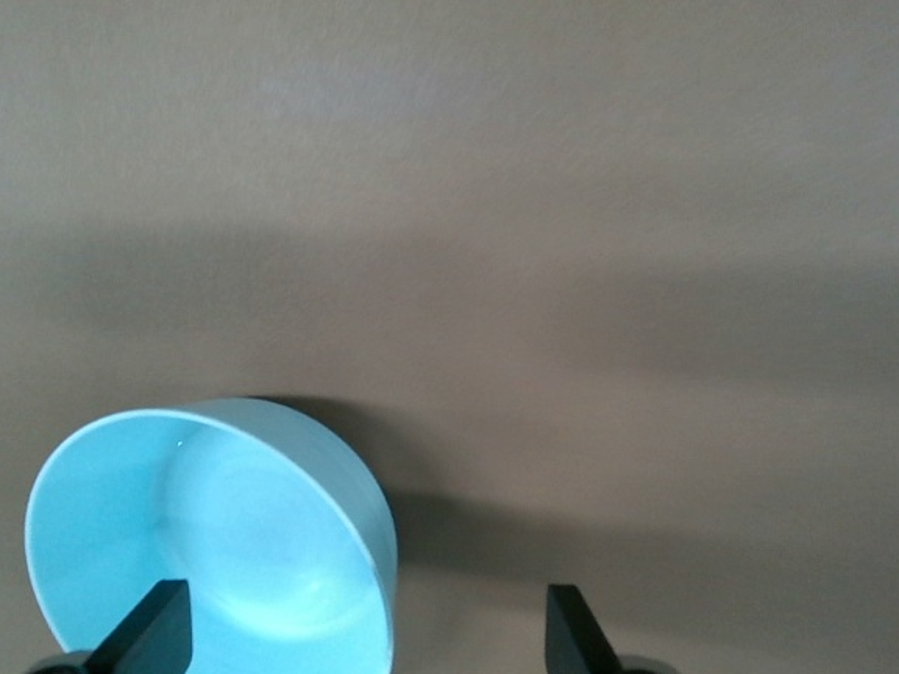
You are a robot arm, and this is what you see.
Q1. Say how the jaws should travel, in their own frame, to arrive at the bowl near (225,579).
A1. 0.060 metres left, then 0.024 metres down, then 0.061 metres forward.

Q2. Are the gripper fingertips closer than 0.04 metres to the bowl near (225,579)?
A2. Nope.

